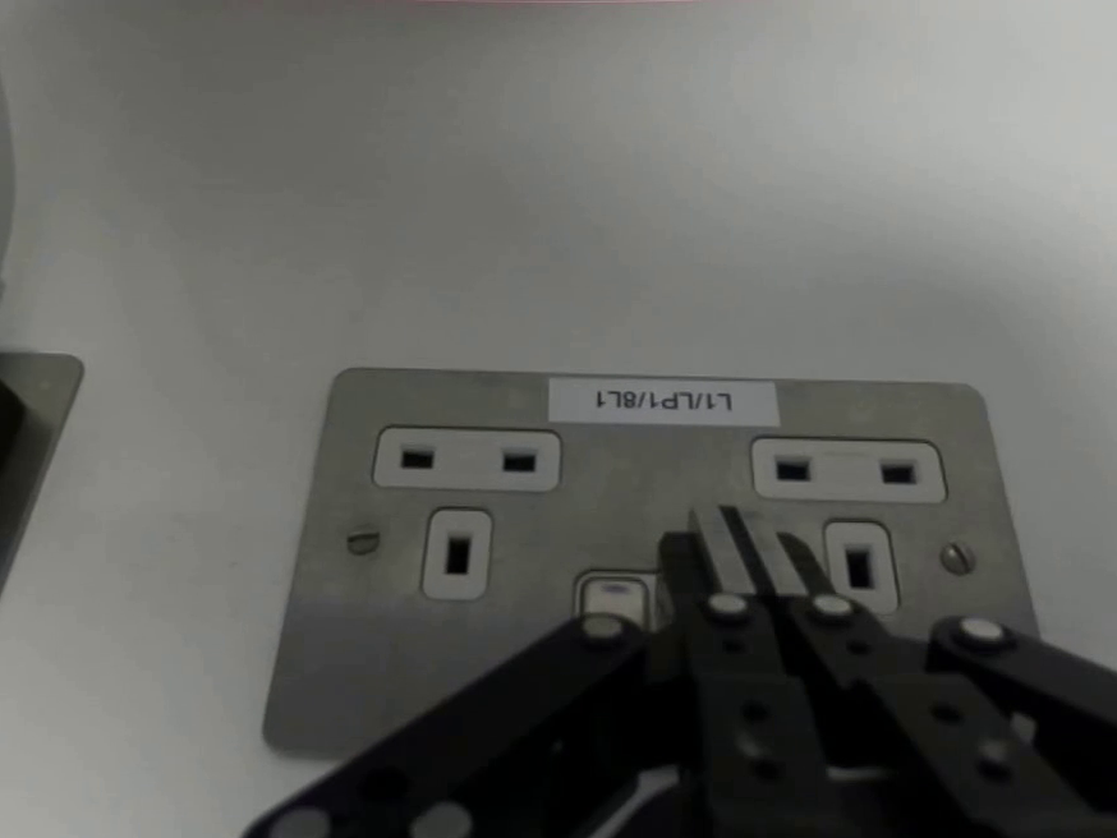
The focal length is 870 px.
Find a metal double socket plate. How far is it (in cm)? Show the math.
Position in the image: (415, 663)
Edges: (294, 573), (995, 447)
Size in the image = sqrt((995 - 294)**2 + (573 - 447)**2) = 712 px
Real size ~ 15.1 cm
Distance = focal length * real size / size in the image = 870 * 15.1 / 712 = 18.5 cm
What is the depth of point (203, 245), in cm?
22.2
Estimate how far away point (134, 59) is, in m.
0.258
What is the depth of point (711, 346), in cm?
20.4
